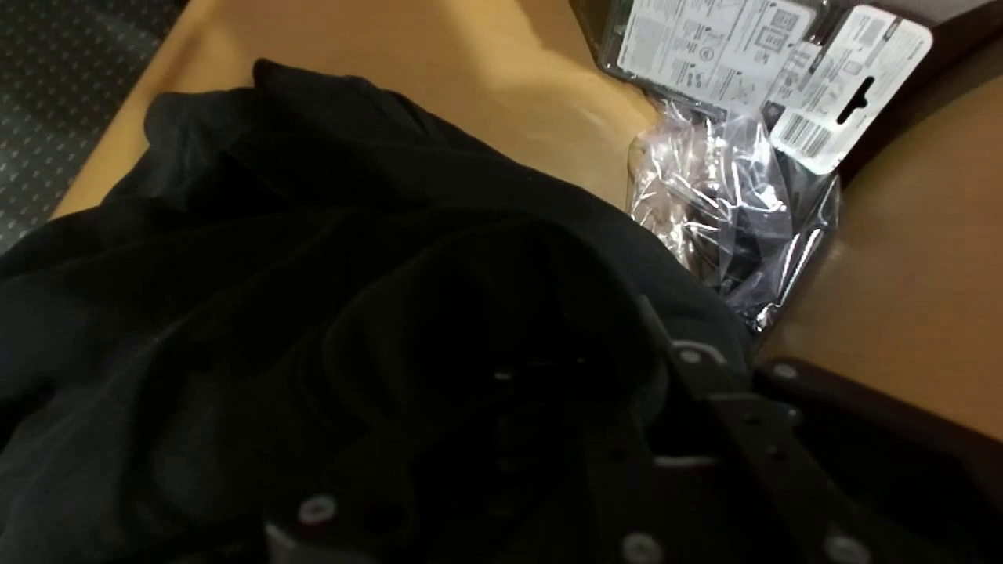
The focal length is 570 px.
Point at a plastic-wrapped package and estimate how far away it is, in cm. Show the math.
Location: (733, 204)
Endpoints: (641, 135), (806, 263)
Span in the image = sqrt((806 - 641)**2 + (263 - 135)**2) = 209 px
True span ~ 13.9 cm
Depth = focal length * true span / span in the image = 570 * 13.9 / 209 = 37.9 cm
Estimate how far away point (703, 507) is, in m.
0.088
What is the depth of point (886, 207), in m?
0.326
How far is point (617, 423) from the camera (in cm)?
9.9
